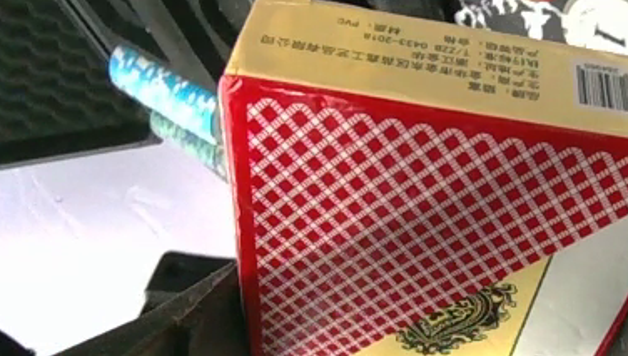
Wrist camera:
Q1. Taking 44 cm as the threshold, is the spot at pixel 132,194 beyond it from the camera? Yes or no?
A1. yes

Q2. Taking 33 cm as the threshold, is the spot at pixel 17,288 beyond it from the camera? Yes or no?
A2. yes

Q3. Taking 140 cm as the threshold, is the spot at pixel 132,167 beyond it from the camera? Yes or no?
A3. no

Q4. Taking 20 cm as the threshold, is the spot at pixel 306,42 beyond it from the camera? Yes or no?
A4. no

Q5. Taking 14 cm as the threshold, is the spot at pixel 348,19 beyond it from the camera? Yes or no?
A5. no

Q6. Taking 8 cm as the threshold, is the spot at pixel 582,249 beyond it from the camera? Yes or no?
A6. yes

